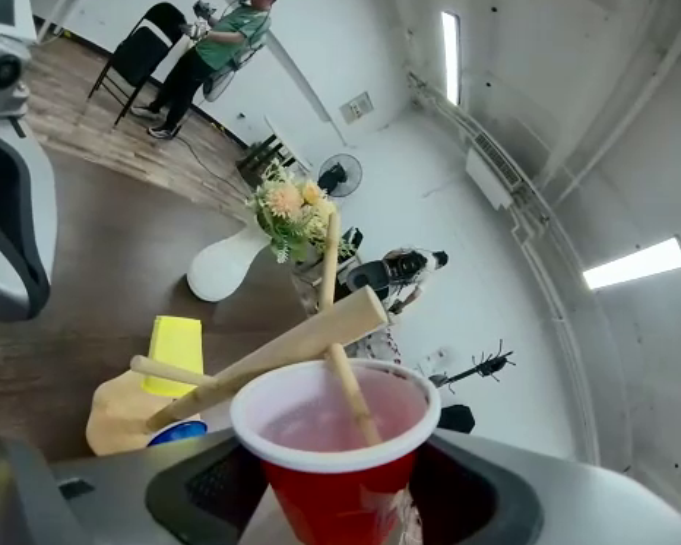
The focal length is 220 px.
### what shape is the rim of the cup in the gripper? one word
Round

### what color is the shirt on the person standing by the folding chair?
green

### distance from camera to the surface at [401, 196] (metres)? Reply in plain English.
Looking through the camera, the surface at [401, 196] is about 3.56 metres away.

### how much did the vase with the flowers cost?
can't tell from a photo

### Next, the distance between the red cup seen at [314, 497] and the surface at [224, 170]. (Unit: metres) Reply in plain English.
Measured point to point, the red cup seen at [314, 497] and the surface at [224, 170] are 3.13 metres apart.

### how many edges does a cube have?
12 edges

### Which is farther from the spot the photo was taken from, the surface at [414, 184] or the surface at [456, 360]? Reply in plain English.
Looking at the surface at [414, 184] and the surface at [456, 360], the one further back is the surface at [414, 184].

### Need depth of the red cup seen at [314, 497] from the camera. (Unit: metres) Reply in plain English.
The camera sees the red cup seen at [314, 497] at a depth of 0.05 metres.

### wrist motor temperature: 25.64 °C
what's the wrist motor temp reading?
25.64 °C

